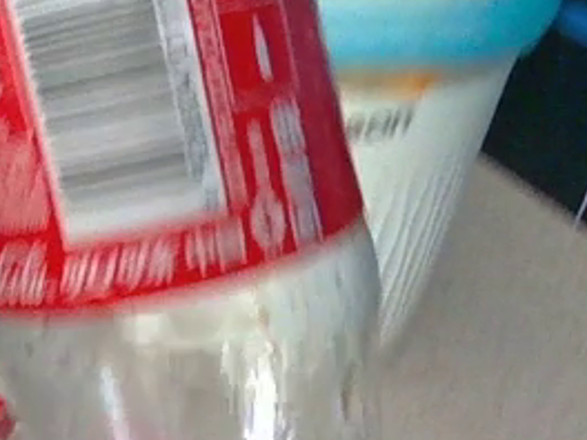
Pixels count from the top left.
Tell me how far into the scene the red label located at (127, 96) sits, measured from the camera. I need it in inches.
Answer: 4.1 in
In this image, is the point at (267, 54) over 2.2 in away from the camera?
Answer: yes
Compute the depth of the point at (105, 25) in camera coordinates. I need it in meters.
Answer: 0.103 m
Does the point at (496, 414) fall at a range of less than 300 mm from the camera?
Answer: no
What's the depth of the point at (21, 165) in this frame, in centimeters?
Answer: 10.7 cm
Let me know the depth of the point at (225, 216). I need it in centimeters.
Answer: 10.9 cm
